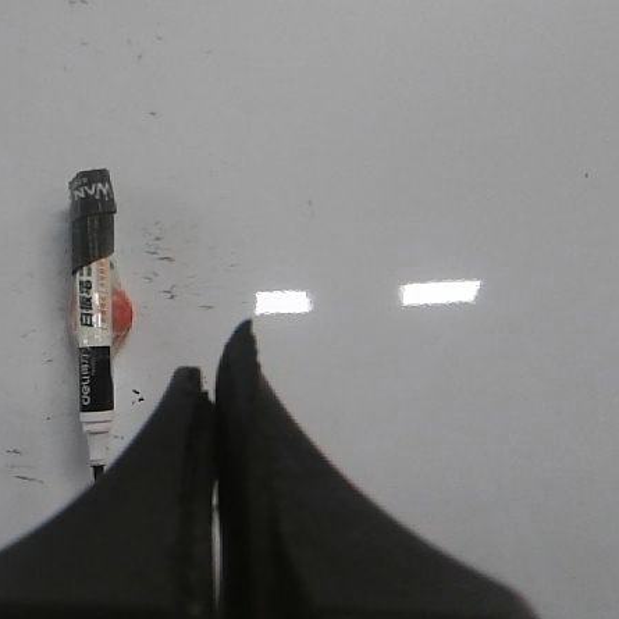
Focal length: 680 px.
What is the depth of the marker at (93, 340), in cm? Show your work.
Actual size ≈ 13.2 cm
Edges: (93, 170), (93, 468)
Size in pixels = 468 - 170 = 298 px
Depth = focal length · actual size / size in pixels = 680 · 13.2 / 298 = 30.1 cm
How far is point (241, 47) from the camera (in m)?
0.35
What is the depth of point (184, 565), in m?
0.06
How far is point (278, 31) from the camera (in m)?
0.35
